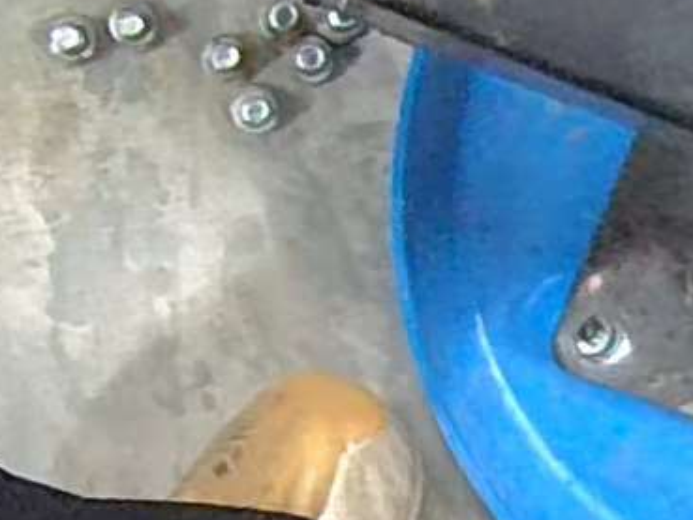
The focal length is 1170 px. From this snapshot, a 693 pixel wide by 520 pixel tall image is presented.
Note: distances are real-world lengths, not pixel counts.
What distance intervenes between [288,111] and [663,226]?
0.112 meters

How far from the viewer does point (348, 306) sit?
0.359 metres

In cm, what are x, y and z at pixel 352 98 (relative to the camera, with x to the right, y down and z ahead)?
(0.2, -4.8, 34.8)

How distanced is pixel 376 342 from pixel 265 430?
7.8 cm

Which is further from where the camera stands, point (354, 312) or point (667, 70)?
point (354, 312)

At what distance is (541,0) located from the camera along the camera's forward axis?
215mm

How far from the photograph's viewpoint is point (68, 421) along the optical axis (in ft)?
1.171

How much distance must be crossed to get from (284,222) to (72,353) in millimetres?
76

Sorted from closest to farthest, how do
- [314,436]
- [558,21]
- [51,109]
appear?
1. [558,21]
2. [314,436]
3. [51,109]

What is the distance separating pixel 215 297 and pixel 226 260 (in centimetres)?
1.2

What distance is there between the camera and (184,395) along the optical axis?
357 mm

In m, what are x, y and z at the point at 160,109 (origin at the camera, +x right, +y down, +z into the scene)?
(-0.055, -0.045, 0.346)

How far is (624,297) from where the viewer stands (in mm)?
339

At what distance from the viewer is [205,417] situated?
0.359 metres

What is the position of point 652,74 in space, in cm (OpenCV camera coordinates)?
(5.6, -3.4, 21.9)

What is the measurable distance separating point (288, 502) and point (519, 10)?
5.00 inches

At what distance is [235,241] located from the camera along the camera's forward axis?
352 mm

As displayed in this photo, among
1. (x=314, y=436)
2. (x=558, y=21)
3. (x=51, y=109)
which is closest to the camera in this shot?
(x=558, y=21)

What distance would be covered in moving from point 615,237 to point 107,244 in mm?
148

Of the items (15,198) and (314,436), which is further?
(15,198)

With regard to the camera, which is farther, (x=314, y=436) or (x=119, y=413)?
(x=119, y=413)

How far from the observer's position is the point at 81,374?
0.355 meters

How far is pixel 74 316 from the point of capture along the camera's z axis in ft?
1.156
